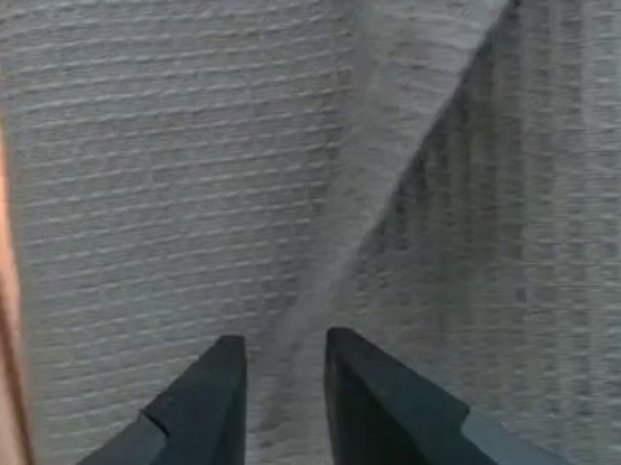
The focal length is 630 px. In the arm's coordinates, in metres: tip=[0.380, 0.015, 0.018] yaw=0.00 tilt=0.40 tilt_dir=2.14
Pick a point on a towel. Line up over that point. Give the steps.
Towel: pixel (286, 315)
Spot straight below the gripper: (305, 344)
Error right in the image ≈ -0.004 m
Error up in the image ≈ 0.005 m
Image right, in the arm's axes = (cos(yaw), sin(yaw)) = (cos(0.00), sin(0.00)) = (1.000, 0.000)
Image up, in the arm's axes = (-sin(yaw), cos(yaw)) = (0.000, 1.000)
Move = error right × image right + error up × image up = -0.004 × (1.000, 0.000) + 0.005 × (0.000, 1.000) = (-0.004, 0.005) m
Target = tip + move = (0.380, 0.015) + (-0.004, 0.005) = (0.376, 0.020) m
Distance to move = √((-0.004)² + 0.005²) = 0.006 m
Lined up before the move (within 0.02 m)? 0.006 < 0.02, so yes
